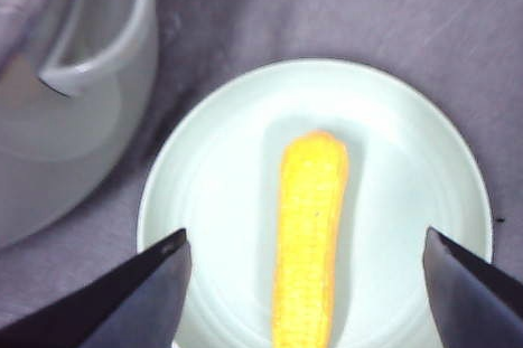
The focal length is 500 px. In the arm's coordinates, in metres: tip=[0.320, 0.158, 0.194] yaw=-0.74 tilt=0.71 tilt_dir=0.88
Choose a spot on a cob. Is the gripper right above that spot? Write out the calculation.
Cob: at (308, 253)
Going straight down, the gripper lands at: (316, 280)
Offset right in the image ~ -0.004 m
Offset up in the image ~ 0.014 m
Image right, in the arm's axes = (cos(yaw), sin(yaw)) = (cos(-0.74), sin(-0.74)) = (0.738, -0.674)
Image up, in the arm's axes = (-sin(yaw), cos(yaw)) = (0.674, 0.738)
Move = offset right * image right + offset up * image up = -0.004 * (0.738, -0.674) + 0.014 * (0.674, 0.738) = (0.006, 0.013) m
New position = tip + move = (0.320, 0.158) + (0.006, 0.013) = (0.326, 0.171) m
Distance to move = sqrt(0.006**2 + 0.013**2) = 0.014 m
Lined up (within 0.02 m)? 0.014 < 0.02, so yes
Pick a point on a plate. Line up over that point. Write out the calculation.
Plate: at (209, 180)
Going straight down, the gripper lands at: (316, 280)
Offset right in the image ~ -0.068 m
Offset up in the image ~ 0.063 m
Image right, in the arm's axes = (cos(yaw), sin(yaw)) = (cos(-0.74), sin(-0.74)) = (0.738, -0.674)
Image up, in the arm's axes = (-sin(yaw), cos(yaw)) = (0.674, 0.738)
Move = offset right * image right + offset up * image up = -0.068 * (0.738, -0.674) + 0.063 * (0.674, 0.738) = (-0.008, 0.092) m
New position = tip + move = (0.320, 0.158) + (-0.008, 0.092) = (0.312, 0.250) m
Distance to move = sqrt((-0.008)**2 + 0.092**2) = 0.092 m
Lined up to begin with (within 0.02 m)? 0.092 >= 0.02, so no
